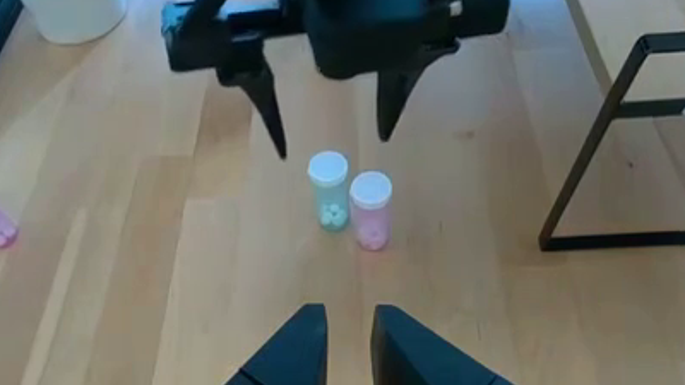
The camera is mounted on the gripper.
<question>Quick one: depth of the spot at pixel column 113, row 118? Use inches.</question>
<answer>Close to 20.1 in.</answer>
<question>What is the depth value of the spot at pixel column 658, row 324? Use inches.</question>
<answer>The spot at pixel column 658, row 324 sits about 14.2 in away.</answer>
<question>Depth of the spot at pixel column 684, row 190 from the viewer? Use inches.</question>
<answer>16.7 in, roughly.</answer>
